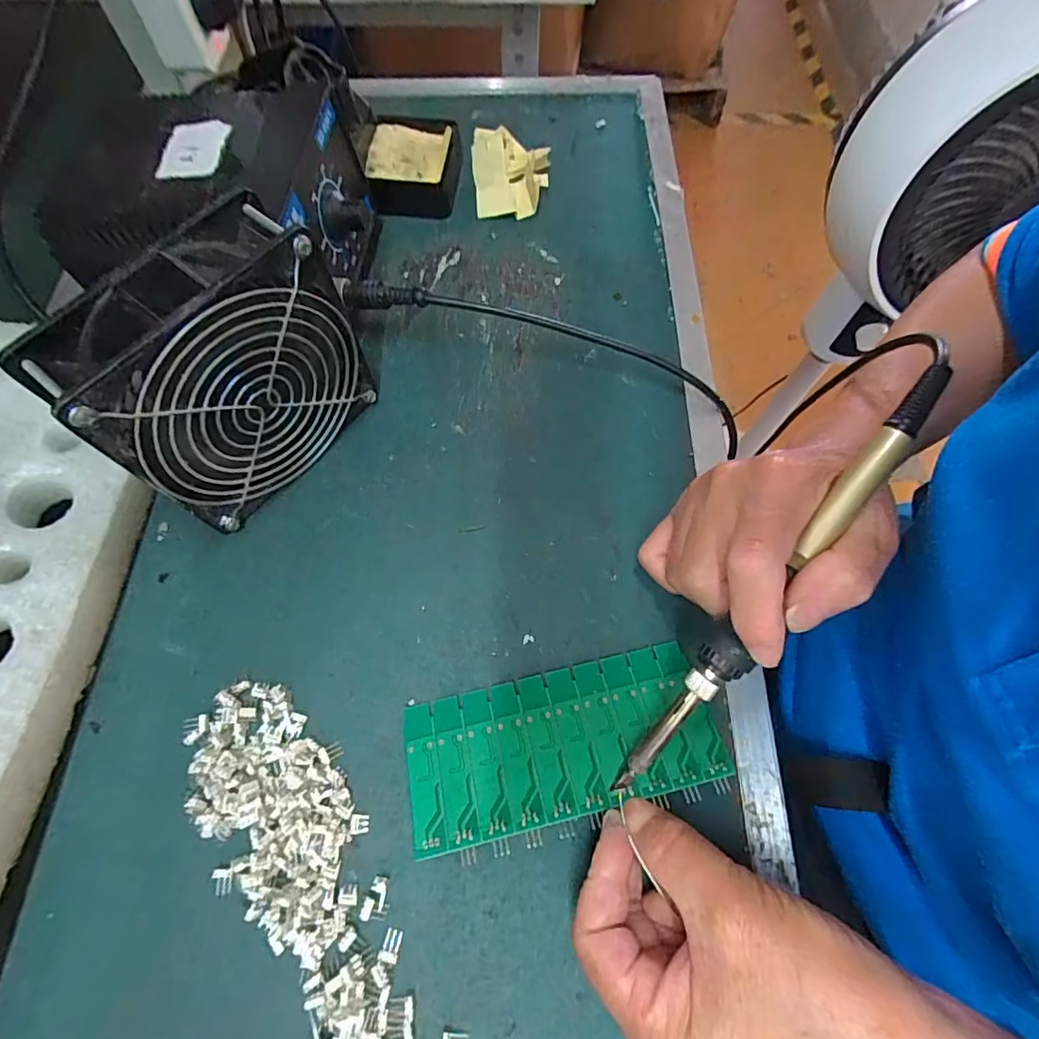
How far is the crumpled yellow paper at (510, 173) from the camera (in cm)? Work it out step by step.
Endpoints: (501, 125), (501, 217)
Physical size ≈ 6.7 cm
Size in pixels = 217 − 125 = 92 px
Focal length ≈ 530 px
Depth = focal length × physical size ÷ size in pixels = 530 × 6.7 ÷ 92 = 38.6 cm
